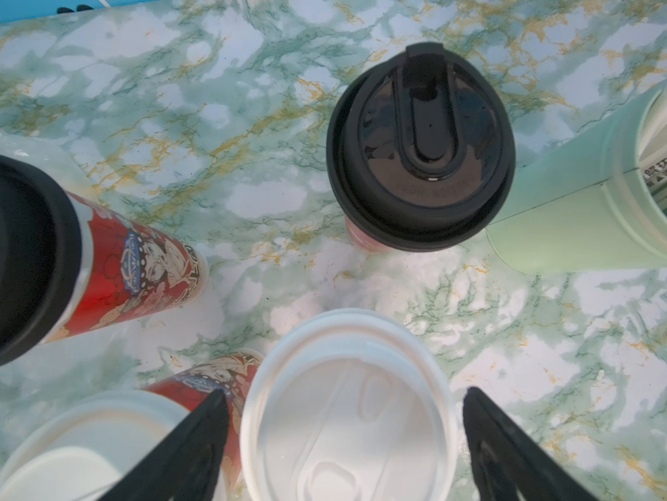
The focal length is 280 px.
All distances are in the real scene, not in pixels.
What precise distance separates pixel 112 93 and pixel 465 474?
521 mm

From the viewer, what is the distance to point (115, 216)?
0.546 ft

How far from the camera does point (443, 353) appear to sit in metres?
0.283

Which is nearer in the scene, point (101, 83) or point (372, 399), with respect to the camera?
point (372, 399)

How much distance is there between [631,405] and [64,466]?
44.4cm

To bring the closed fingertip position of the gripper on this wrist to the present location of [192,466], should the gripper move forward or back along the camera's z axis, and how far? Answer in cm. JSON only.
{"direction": "back", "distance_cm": 2.0}

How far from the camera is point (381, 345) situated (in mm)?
113

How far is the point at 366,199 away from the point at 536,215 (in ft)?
0.600

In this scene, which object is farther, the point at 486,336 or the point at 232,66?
the point at 232,66

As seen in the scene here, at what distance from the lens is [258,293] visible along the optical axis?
28.6cm

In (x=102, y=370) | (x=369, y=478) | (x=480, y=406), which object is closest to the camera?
(x=480, y=406)

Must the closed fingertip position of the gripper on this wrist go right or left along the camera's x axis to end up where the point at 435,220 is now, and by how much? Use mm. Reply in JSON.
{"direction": "right", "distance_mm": 42}

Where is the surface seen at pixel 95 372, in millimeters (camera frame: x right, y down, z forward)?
(-229, 109, 274)

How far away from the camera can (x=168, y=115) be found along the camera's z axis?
1.012 feet

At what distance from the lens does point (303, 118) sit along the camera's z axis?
311 millimetres

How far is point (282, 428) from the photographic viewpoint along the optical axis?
0.109 metres

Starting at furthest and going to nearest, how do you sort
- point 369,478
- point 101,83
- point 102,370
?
point 101,83
point 102,370
point 369,478

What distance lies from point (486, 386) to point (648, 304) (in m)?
0.199

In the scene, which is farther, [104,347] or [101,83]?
[101,83]

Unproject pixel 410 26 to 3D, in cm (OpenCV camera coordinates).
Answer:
(9.3, -25.2, 33.0)

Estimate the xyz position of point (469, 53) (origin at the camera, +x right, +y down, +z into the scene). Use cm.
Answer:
(16.2, -22.0, 32.8)

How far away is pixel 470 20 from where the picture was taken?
13.14 inches

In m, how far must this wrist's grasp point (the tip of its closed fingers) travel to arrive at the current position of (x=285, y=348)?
0.032

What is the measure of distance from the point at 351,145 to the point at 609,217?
0.175m

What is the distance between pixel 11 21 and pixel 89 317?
40.0 cm

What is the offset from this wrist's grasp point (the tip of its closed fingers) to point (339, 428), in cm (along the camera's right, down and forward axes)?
(0.0, 1.4, 1.2)

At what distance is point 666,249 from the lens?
0.526ft
